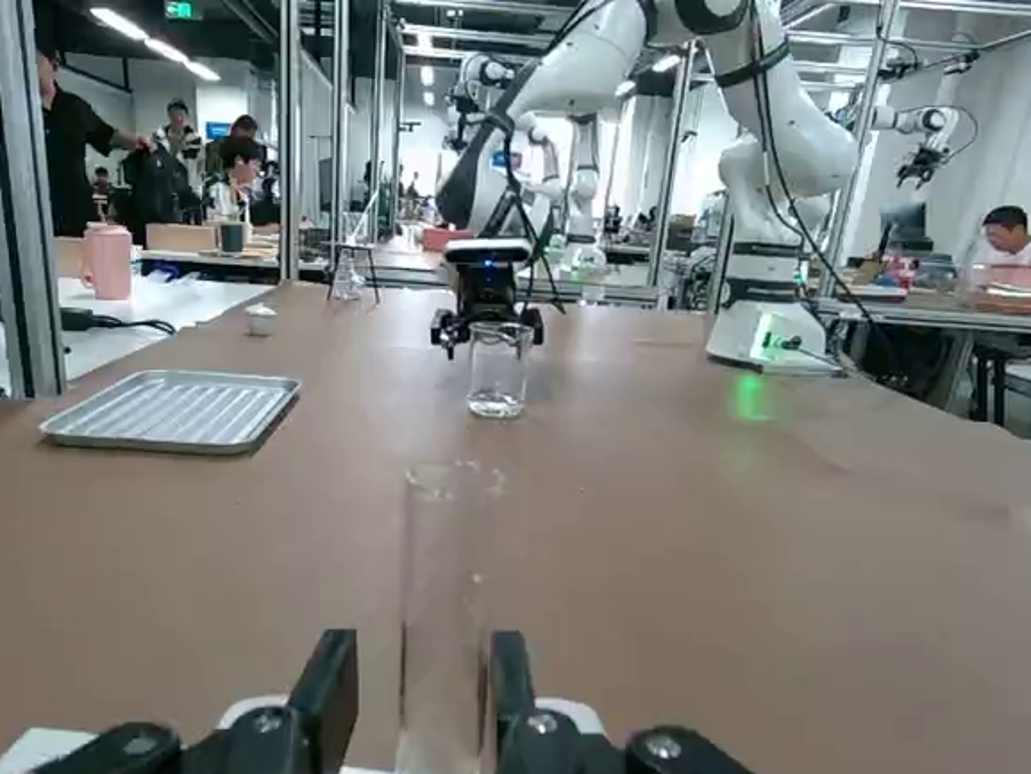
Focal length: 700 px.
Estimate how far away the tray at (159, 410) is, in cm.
69.7
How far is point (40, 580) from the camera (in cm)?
41.0
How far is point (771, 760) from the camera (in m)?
0.313
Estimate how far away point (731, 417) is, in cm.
87.6
